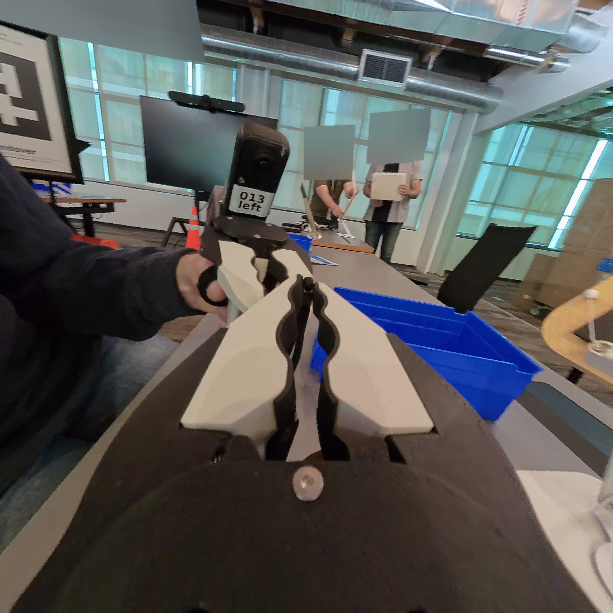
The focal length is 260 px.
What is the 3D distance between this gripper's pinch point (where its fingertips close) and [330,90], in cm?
545.2

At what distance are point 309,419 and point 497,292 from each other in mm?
5142

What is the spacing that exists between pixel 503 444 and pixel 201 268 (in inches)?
17.11

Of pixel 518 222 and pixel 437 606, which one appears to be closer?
pixel 437 606

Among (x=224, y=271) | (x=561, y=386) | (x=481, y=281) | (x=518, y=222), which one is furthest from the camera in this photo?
(x=518, y=222)

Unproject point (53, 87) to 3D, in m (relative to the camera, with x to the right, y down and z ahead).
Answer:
(-0.586, -0.506, 0.595)

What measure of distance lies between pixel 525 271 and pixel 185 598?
6.583m

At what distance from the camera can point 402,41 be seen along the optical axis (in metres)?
3.664

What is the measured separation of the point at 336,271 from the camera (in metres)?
1.177

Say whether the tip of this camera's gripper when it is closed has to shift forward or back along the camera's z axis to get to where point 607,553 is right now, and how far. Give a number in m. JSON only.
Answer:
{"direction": "forward", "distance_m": 0.072}

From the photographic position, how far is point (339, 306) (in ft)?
0.356

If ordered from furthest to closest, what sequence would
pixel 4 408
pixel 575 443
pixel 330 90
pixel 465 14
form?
pixel 330 90 > pixel 465 14 > pixel 575 443 > pixel 4 408

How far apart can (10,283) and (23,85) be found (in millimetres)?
605

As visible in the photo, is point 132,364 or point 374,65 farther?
point 374,65

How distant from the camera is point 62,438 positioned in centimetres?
31.3

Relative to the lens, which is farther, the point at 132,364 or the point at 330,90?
the point at 330,90

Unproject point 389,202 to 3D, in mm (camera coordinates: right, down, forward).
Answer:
(889, -1110, 2748)

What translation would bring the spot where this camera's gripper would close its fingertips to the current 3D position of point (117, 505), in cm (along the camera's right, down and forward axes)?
(-3.7, 5.3, -10.3)

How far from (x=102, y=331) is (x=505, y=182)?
6271 mm

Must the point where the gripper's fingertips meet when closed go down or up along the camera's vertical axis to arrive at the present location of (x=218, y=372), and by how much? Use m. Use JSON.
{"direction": "down", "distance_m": 0.035}

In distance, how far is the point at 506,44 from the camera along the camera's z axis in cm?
267.2

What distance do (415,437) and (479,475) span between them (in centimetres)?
1.3

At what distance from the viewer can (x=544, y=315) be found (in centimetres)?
337.4

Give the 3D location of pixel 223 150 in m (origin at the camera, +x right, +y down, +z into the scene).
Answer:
(-1.071, -2.013, 3.326)

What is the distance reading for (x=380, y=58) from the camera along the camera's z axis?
11.373ft

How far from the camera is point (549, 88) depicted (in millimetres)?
3041

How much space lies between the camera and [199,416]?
6.5cm
